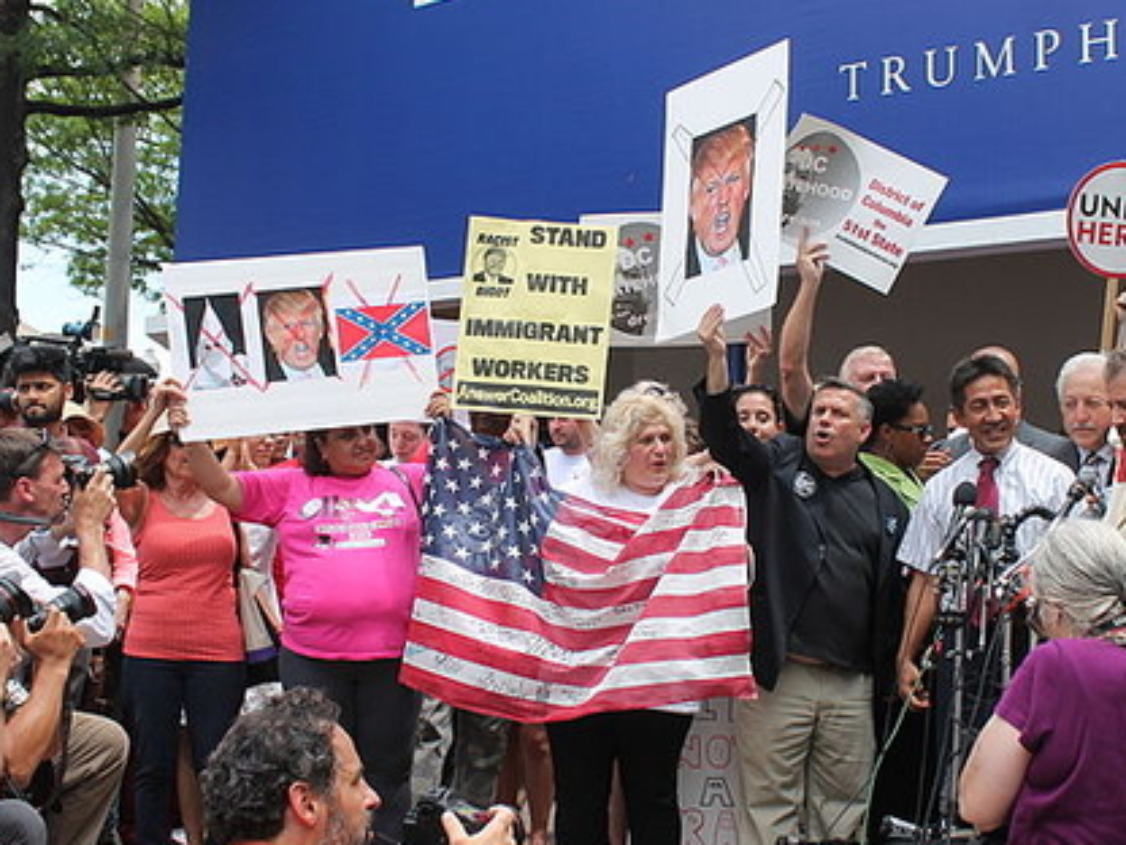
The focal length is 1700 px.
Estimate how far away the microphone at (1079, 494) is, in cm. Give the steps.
Opposite edges: (1080, 470), (1080, 517)
Actual span across the view: about 15.4 cm
Span in pixels = 517 - 470 = 47 px
Distance = focal length * actual span / span in pixels = 1700 * 15.4 / 47 = 557.0 cm
